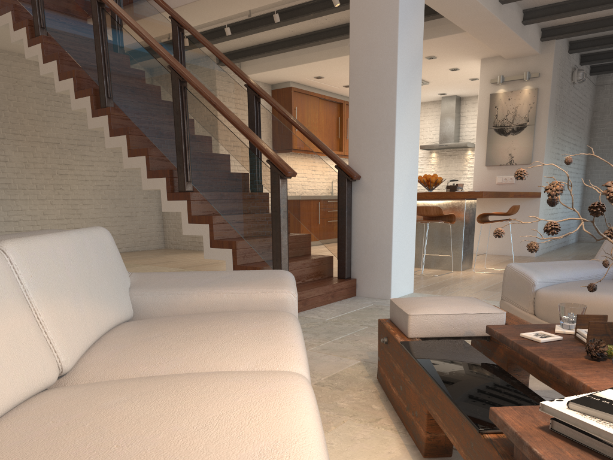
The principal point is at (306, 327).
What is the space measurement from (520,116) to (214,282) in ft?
22.2

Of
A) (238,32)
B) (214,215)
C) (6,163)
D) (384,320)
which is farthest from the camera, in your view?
(6,163)

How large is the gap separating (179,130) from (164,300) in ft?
8.50

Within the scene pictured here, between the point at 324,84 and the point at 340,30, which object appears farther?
the point at 324,84

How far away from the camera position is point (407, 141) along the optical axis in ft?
14.3

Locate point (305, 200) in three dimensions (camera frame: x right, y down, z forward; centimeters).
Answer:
(-1, -115, 477)

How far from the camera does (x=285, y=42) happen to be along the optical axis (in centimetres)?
735

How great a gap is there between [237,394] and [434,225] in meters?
5.63

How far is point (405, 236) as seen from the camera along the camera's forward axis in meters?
4.57

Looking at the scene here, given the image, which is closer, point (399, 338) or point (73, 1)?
point (399, 338)

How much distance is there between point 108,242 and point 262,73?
7240 millimetres

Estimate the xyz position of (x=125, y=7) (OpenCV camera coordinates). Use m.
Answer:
(-1.97, -3.48, 5.68)

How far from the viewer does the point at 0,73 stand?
708 centimetres

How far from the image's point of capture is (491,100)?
759 cm

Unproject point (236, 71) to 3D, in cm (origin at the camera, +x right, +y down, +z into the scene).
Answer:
(-66, -240, 489)

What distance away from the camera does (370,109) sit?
4.28 m

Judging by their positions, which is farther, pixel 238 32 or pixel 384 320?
pixel 238 32

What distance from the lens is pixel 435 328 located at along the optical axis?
2.10m

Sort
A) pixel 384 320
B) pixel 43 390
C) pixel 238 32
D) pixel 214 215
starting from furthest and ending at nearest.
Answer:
pixel 238 32 → pixel 214 215 → pixel 384 320 → pixel 43 390

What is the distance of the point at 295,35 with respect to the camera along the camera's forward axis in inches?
281

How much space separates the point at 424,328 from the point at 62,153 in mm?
7621

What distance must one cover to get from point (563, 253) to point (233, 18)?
5849 millimetres

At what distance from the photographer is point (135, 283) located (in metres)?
2.28
